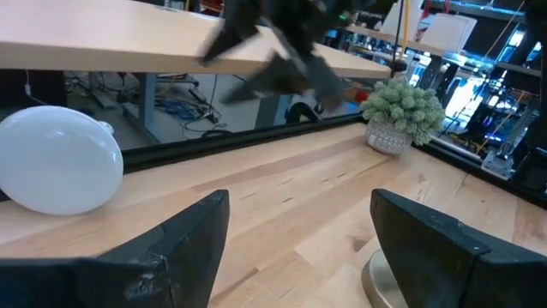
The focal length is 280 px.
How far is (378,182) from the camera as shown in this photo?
456 mm

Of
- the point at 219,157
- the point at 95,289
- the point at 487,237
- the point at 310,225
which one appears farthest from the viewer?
the point at 219,157

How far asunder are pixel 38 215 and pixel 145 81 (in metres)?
2.28

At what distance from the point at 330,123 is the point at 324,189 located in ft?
0.89

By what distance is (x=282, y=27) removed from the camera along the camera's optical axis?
283mm

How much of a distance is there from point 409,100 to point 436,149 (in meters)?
0.20

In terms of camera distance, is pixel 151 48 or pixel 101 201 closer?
pixel 101 201

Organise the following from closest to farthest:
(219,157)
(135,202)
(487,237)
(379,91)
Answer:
(487,237)
(135,202)
(219,157)
(379,91)

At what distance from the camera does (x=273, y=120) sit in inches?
47.50

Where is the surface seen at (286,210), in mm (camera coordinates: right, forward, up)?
(16, 324, -66)

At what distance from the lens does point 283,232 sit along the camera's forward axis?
0.29 metres

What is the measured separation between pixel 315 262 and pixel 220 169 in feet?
0.56

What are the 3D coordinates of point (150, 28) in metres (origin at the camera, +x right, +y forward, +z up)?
(-0.243, 0.549, 0.247)

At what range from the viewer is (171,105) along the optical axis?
2630 mm

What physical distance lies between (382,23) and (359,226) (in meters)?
1.71

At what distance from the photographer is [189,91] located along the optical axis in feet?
10.27

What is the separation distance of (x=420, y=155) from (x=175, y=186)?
552 millimetres

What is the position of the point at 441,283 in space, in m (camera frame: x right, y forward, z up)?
(0.042, 0.068, -0.032)

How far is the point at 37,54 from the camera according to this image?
0.29 m

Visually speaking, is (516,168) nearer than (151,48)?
No

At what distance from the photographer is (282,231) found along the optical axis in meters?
0.29

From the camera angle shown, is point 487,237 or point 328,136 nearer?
point 487,237

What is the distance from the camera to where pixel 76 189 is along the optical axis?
235 millimetres
